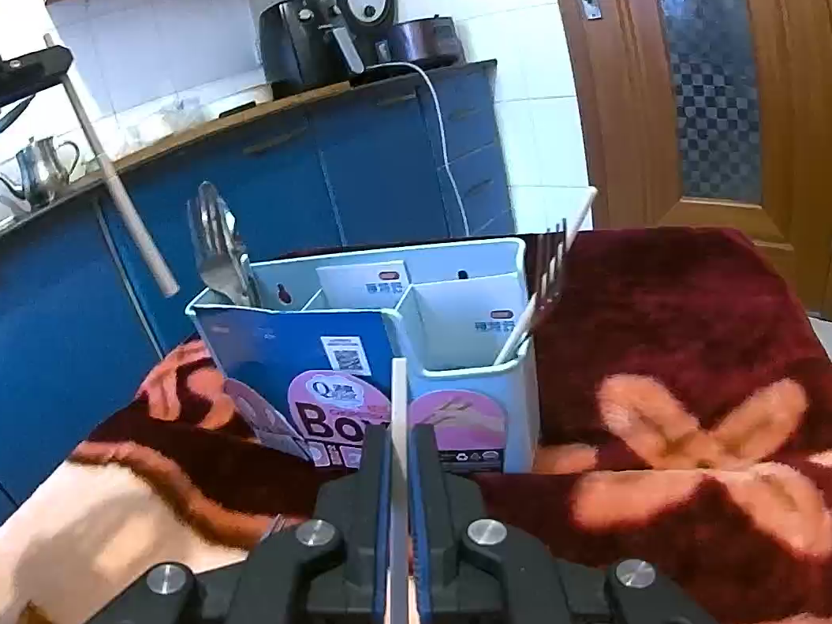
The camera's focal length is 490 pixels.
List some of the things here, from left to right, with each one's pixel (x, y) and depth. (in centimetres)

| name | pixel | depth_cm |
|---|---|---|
| metal fork | [217, 267] | 29.4 |
| metal fork | [237, 248] | 30.4 |
| light blue plastic container | [286, 285] | 30.8 |
| light blue utensil box | [447, 309] | 27.0 |

